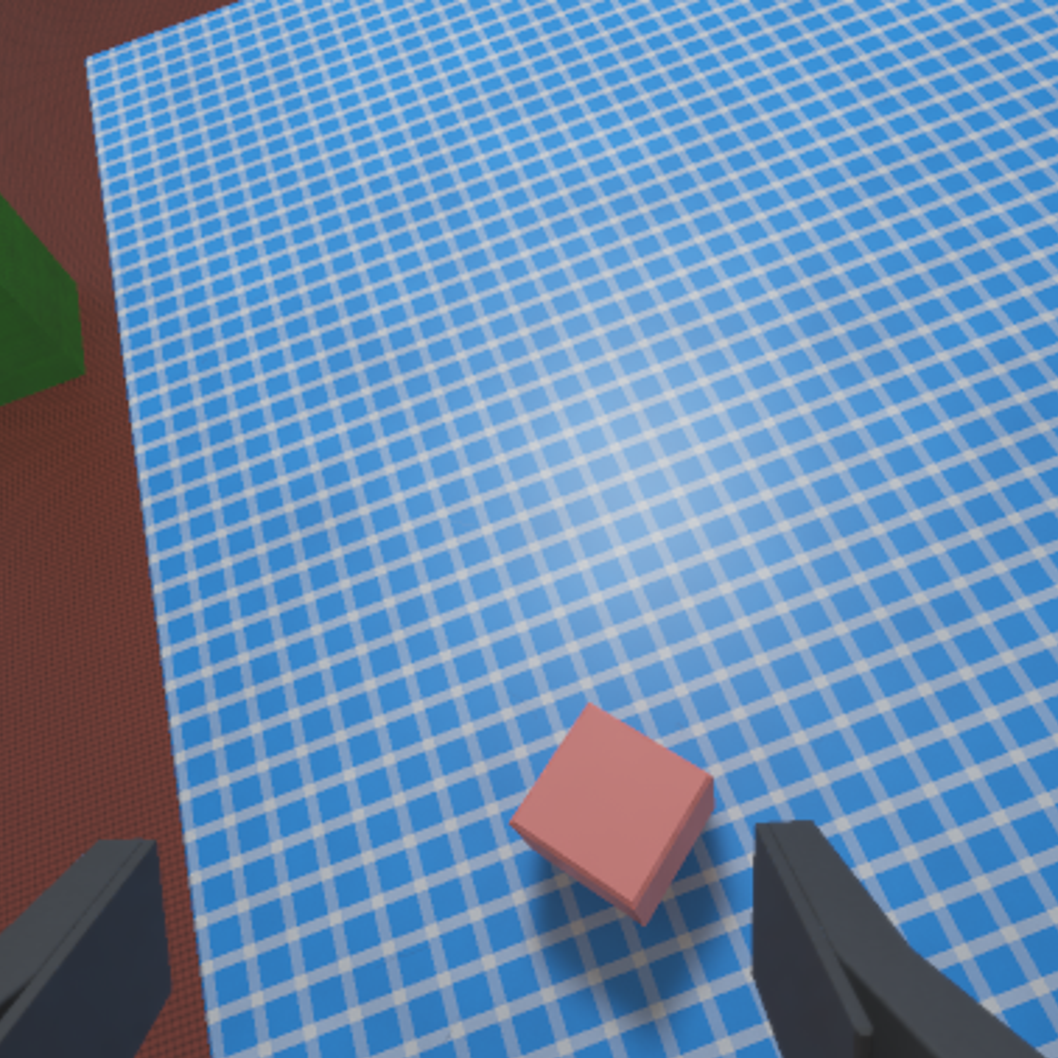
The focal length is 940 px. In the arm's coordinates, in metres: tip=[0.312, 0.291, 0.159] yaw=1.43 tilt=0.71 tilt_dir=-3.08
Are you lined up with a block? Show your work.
Block: pixel (617, 813)
Going straight down, the gripper lands at: (618, 994)
Error right in the image ≈ 0.007 m
Error up in the image ≈ 0.045 m
Image right, in the arm's axes = (cos(yaw), sin(yaw)) = (cos(1.43), sin(1.43)) = (0.140, 0.990)
Image up, in the arm's axes = (-sin(yaw), cos(yaw)) = (-0.990, 0.140)
Move = error right × image right + error up × image up = 0.007 × (0.140, 0.990) + 0.045 × (-0.990, 0.140) = (-0.044, 0.013) m
Goal = tip + move = (0.312, 0.291) + (-0.044, 0.013) = (0.268, 0.304) m
Distance to move = √((-0.044)² + 0.013²) = 0.046 m
Lined up (within 0.02 m)? 0.046 ≥ 0.02, so no
